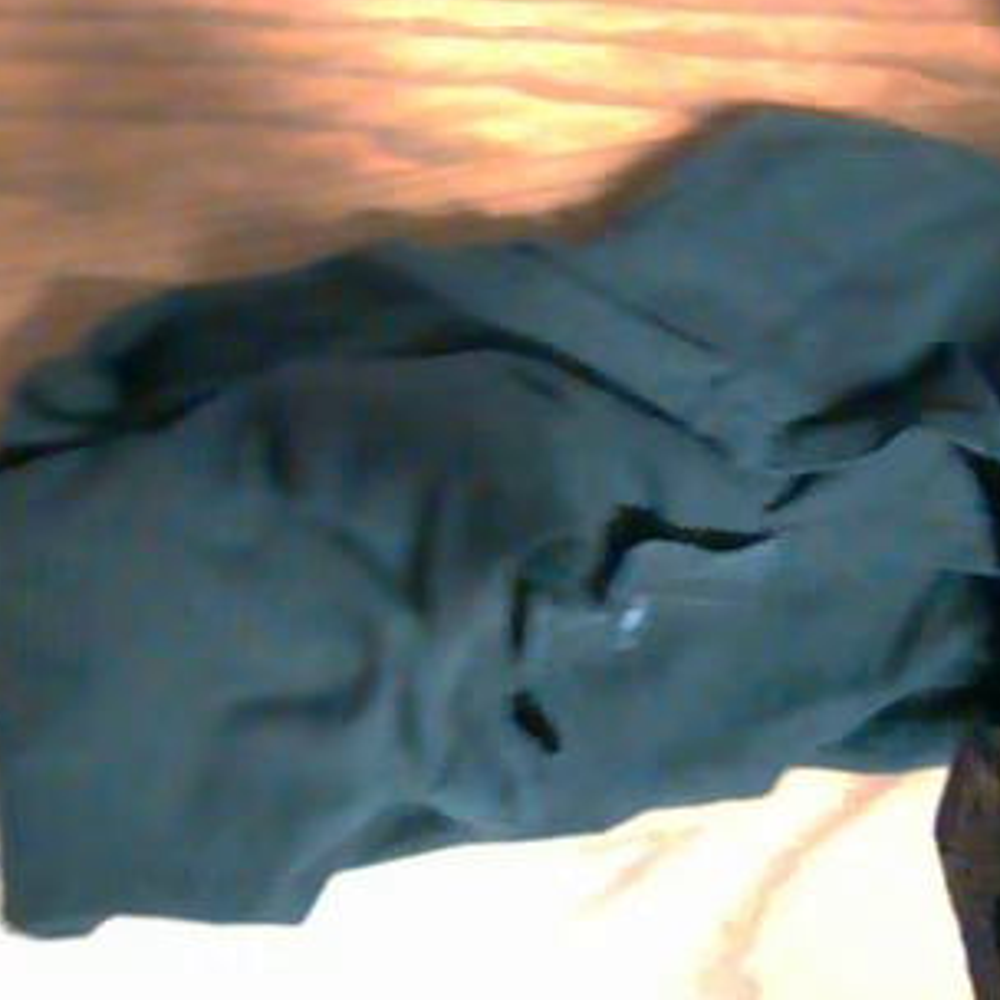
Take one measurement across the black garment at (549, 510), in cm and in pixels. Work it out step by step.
Physical size ≈ 14.4 cm
Opposite edges: (505, 247), (603, 828)
Size in pixels = √((603 − 505)² + (828 − 247)²) = 589 px
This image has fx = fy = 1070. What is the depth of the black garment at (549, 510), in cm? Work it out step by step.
Distance from the camera = focal length × physical size / size in pixels = 1070 × 14.4 / 589 = 26.2 cm
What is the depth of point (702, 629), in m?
0.267
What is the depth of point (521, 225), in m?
0.282
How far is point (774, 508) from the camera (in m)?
0.271
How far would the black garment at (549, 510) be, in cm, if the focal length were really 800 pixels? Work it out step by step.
Distance from the camera = focal length × physical size / size in pixels = 800 × 14.4 / 589 = 19.6 cm
